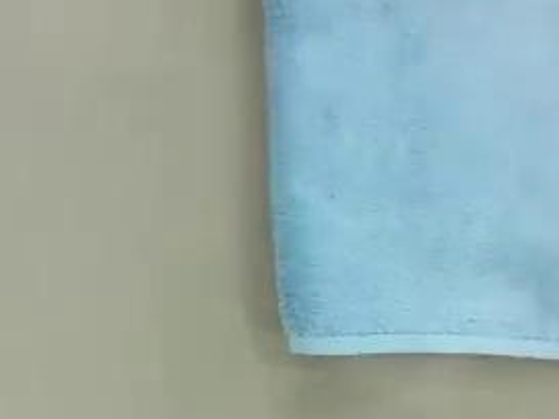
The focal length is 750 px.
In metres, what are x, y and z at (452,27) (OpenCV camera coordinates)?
(0.074, -0.078, 0.307)

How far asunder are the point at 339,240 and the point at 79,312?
4.31 inches

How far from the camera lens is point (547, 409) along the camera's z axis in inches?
12.33

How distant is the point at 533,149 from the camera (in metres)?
0.311

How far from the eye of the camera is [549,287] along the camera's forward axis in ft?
1.024

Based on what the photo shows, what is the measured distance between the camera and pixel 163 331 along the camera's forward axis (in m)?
0.295

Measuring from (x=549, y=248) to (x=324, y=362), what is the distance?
0.110 m

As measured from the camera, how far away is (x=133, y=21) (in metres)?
0.294

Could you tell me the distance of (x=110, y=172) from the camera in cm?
29.3

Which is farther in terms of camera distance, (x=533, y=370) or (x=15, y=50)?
(x=533, y=370)

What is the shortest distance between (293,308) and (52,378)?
0.103 metres

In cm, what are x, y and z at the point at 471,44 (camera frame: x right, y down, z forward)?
(8.2, -7.1, 30.8)

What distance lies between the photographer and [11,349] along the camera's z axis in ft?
0.947

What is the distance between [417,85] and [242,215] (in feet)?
0.298

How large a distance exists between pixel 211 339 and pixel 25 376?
79mm

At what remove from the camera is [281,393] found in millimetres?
300

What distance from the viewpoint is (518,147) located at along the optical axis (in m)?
0.310

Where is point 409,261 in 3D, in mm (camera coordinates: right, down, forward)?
(54, 21, 305)

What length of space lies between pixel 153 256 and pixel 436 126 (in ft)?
0.420
